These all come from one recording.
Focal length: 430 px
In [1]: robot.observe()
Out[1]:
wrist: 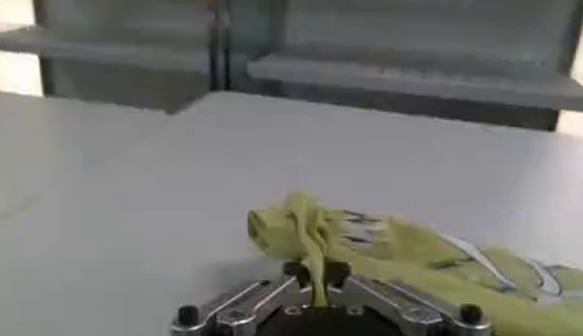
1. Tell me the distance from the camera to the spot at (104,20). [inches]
It's about 62.5 inches away.
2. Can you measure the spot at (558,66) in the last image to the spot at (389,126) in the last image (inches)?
41.6 inches or so.
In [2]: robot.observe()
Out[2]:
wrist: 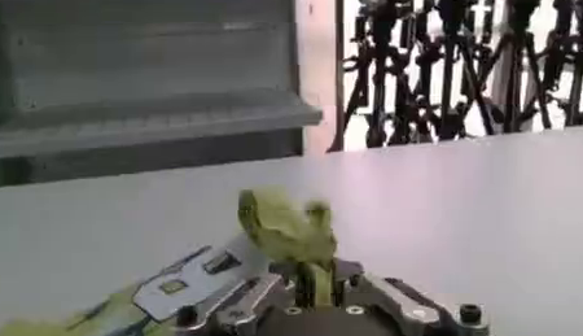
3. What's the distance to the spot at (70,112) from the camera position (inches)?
About 50.6 inches from the camera.
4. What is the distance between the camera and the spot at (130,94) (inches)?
About 54.7 inches from the camera.
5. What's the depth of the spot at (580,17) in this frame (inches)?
Approximately 58.6 inches.
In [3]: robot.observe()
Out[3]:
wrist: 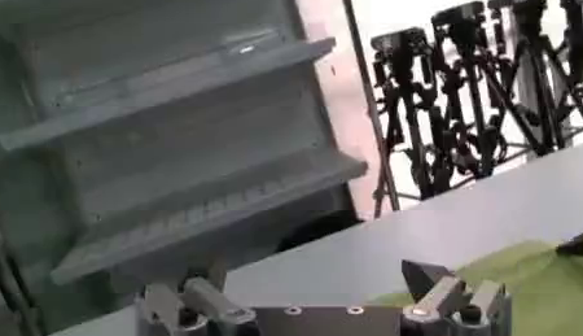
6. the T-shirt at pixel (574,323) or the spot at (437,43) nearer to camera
Pretty sure it's the T-shirt at pixel (574,323).
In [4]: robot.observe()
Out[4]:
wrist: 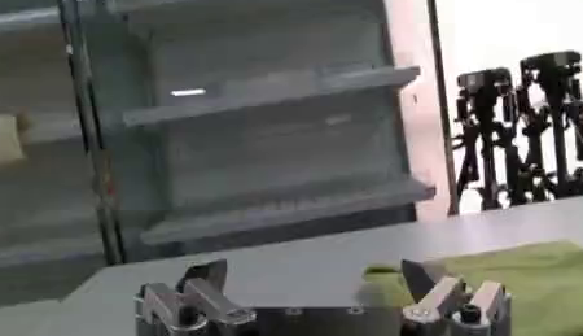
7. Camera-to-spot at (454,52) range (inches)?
71.2 inches, roughly.
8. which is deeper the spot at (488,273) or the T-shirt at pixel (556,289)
The spot at (488,273) sits farther back.
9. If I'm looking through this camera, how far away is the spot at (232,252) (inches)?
Estimated at 29.7 inches.
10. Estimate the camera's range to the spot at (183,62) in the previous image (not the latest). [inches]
It's roughly 56.3 inches from the lens.
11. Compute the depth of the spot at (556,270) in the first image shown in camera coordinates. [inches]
Somewhere near 11.4 inches.
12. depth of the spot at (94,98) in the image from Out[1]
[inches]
Roughly 66.2 inches.
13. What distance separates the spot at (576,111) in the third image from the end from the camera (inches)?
I'd say 59.2 inches.
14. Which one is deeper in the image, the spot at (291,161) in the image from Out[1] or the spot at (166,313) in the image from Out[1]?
That's the spot at (291,161) in the image from Out[1].
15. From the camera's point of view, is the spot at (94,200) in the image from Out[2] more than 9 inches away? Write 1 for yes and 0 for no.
1
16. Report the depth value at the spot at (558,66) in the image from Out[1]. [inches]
It's about 51.6 inches away.
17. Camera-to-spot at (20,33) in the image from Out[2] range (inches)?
The spot at (20,33) in the image from Out[2] sits about 49.7 inches away.
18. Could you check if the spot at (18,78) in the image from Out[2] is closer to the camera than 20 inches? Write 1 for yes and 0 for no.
0
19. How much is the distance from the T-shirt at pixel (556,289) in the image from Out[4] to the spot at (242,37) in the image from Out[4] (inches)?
Roughly 55.2 inches.
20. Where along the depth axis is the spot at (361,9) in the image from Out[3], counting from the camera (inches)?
That's 68.5 inches.
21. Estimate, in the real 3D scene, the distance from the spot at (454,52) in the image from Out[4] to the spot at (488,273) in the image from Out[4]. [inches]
About 59.9 inches.
